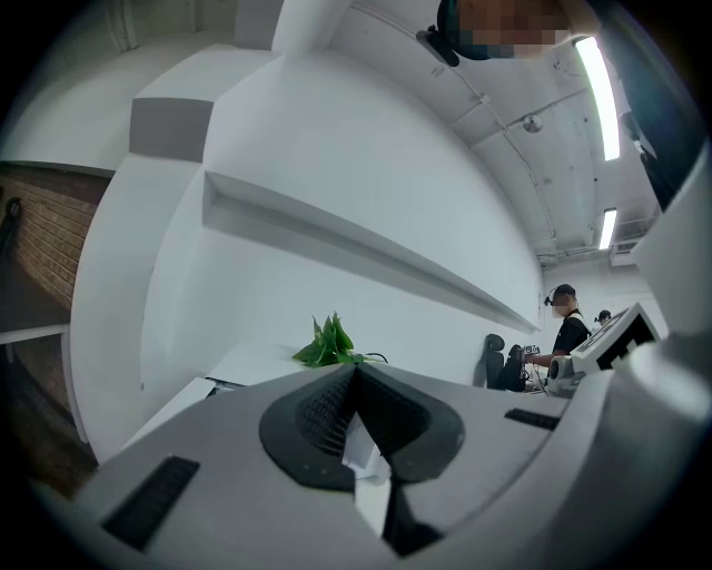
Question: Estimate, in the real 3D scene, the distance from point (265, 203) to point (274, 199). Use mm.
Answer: About 63 millimeters apart.

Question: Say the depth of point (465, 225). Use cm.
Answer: 98.0 centimeters.

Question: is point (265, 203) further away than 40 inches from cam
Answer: Nope.

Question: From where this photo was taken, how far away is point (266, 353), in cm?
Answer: That's 32.9 centimeters.

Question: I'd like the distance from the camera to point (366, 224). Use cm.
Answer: About 63.7 centimeters.

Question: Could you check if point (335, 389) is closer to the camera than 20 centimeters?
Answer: Yep.

